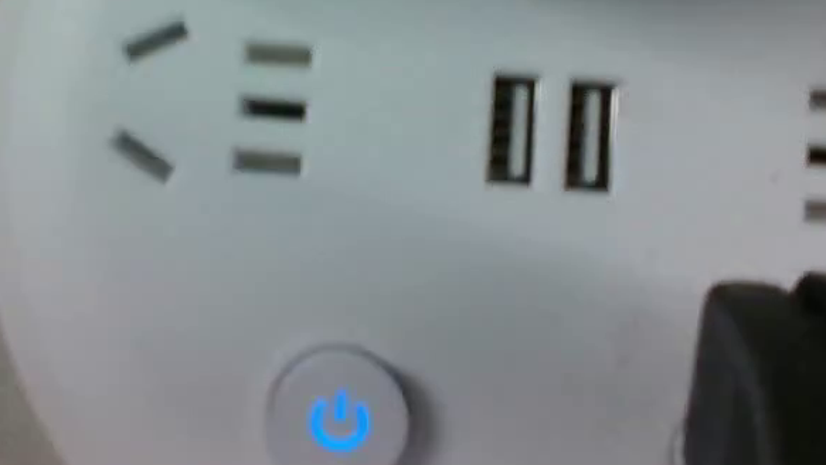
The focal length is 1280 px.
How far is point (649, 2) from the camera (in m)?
0.146
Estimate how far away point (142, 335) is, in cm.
14.4
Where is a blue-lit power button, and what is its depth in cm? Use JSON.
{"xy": [336, 423], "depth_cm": 13.9}
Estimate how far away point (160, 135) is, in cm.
14.6
